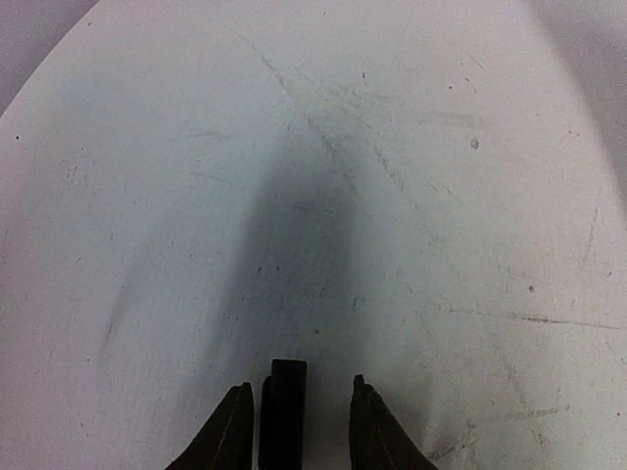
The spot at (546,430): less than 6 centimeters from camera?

no

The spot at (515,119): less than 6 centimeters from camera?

no

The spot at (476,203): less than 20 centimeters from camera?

yes

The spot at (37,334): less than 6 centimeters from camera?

no

